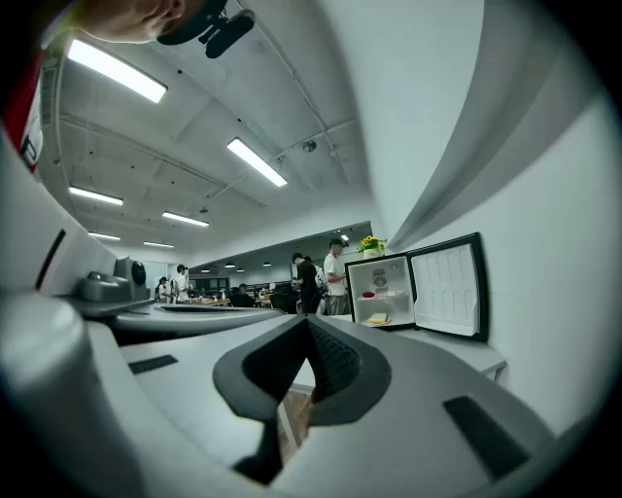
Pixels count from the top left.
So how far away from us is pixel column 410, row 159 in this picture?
0.61m
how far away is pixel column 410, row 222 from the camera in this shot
1.08m
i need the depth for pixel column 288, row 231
3.83m
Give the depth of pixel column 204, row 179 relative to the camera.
2.44m
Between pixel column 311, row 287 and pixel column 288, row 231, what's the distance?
1.82m
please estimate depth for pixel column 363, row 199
3.14m
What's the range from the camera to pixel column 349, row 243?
4.63m
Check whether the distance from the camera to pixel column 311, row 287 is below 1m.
no
